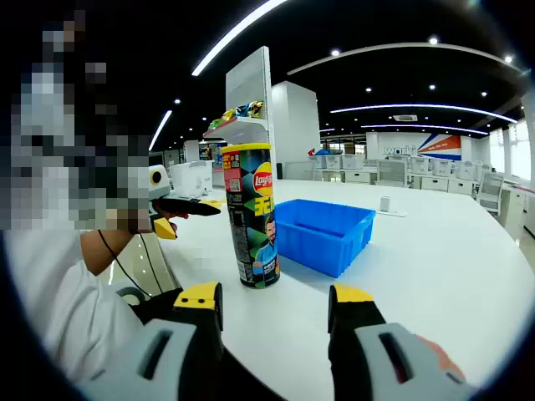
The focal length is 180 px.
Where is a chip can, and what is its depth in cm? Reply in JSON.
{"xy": [246, 162], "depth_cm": 20.6}
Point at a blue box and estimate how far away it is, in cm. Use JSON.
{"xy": [322, 236], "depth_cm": 25.1}
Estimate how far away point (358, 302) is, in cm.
7.4
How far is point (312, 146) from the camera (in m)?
3.447
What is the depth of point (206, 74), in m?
2.560
